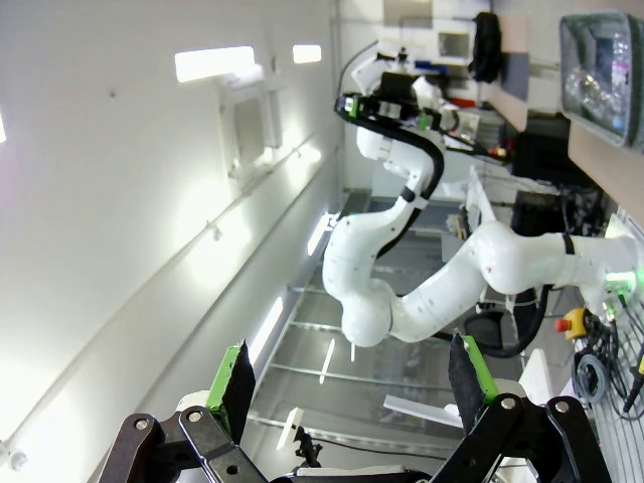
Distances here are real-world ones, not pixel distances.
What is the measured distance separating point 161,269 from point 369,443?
7.513 ft

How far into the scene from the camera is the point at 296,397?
333.0 centimetres

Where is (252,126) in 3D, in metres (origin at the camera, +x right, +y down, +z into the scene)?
(-0.533, -0.971, 2.788)

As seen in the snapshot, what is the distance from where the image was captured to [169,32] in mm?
1671

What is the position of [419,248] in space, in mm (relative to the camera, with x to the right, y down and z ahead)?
(1361, -12, 4927)

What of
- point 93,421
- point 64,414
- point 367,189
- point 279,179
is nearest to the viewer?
point 64,414

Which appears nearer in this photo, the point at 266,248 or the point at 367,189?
the point at 266,248

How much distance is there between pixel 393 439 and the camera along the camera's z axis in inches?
115.37

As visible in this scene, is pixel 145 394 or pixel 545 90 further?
pixel 545 90

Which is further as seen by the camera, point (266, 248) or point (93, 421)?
point (266, 248)

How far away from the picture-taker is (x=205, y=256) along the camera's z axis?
2.340 m

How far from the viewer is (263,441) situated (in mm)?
2787

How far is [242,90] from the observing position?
100.38 inches

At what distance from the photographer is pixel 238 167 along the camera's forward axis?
104.31 inches

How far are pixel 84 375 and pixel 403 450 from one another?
258.6cm

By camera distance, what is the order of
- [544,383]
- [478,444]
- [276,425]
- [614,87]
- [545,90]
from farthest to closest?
[276,425]
[545,90]
[544,383]
[614,87]
[478,444]

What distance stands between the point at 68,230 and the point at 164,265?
70.1 centimetres

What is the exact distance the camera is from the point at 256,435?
2841mm

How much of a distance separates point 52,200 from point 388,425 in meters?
3.097

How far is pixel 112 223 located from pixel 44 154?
499 mm

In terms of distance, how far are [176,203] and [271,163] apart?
4.450 feet

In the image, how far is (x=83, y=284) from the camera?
1374 mm

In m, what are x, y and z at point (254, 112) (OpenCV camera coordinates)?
(-0.523, -1.094, 2.792)
